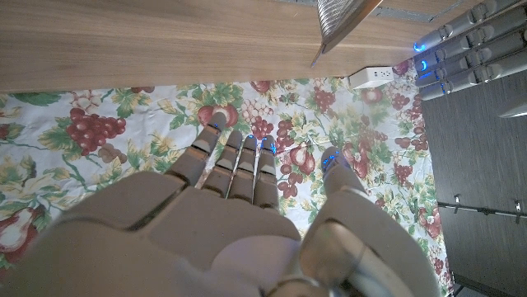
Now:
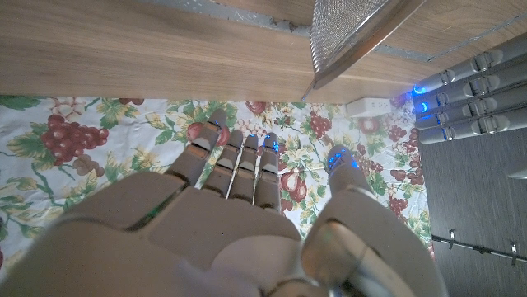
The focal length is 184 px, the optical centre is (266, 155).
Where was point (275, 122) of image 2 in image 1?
[280, 100]
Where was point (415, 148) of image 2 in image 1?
[419, 115]
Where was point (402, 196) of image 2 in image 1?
[407, 163]
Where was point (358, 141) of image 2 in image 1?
[362, 112]
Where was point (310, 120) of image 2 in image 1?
[314, 95]
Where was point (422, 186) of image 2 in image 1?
[427, 151]
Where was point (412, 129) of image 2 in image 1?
[415, 96]
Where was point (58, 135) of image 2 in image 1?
[81, 127]
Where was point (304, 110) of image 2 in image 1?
[307, 86]
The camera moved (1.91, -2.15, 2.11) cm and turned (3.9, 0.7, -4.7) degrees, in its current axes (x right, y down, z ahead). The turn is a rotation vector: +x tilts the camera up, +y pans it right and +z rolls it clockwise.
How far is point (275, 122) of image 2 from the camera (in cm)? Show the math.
Match in image 1: (280, 100)
Lens distortion: small
Corrected for the turn = (280, 100) rotated by (-3.9, -0.7, 4.7) degrees = (281, 115)
Shift in y = 115 - 122 = -7 px, too small to triangulate
Estimated depth ≈ 51.5 cm
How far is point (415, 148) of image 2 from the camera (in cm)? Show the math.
Match in image 1: (419, 115)
Lens distortion: small
Corrected for the turn = (419, 115) rotated by (-3.9, -0.7, 4.7) degrees = (416, 141)
Shift in y = 141 - 148 = -7 px, too small to triangulate
Estimated depth ≈ 71.6 cm
